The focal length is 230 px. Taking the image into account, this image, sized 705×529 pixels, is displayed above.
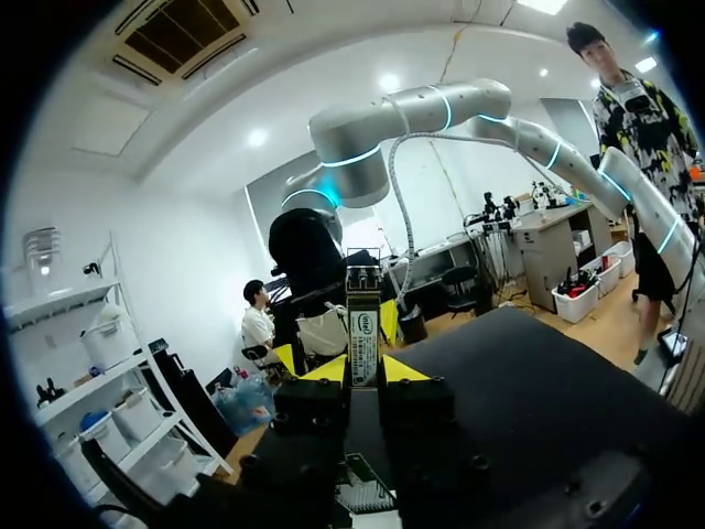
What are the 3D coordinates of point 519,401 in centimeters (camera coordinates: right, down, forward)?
(24.4, 20.7, 25.8)

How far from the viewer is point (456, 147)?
265.5 centimetres

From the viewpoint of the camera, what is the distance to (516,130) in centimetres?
38.4

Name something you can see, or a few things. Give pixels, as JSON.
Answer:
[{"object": "optical module", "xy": [364, 330]}]

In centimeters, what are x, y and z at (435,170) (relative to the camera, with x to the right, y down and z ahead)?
(95.2, -130.6, 275.5)

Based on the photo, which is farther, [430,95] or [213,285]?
[213,285]

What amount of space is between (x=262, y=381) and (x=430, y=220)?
8.526 feet

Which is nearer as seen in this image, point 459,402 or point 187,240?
point 459,402

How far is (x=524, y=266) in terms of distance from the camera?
5.629 feet

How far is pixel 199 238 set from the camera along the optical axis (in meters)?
2.26

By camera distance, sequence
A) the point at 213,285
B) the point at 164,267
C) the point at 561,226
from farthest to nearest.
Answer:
the point at 213,285, the point at 164,267, the point at 561,226

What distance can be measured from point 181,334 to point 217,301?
70.7 centimetres

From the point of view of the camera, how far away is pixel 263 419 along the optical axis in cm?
154.6

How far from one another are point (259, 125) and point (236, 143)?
1.101ft

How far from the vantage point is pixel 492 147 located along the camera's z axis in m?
2.54

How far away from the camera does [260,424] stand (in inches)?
60.15

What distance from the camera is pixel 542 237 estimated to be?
4.503 ft

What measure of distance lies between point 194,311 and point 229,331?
0.53 m
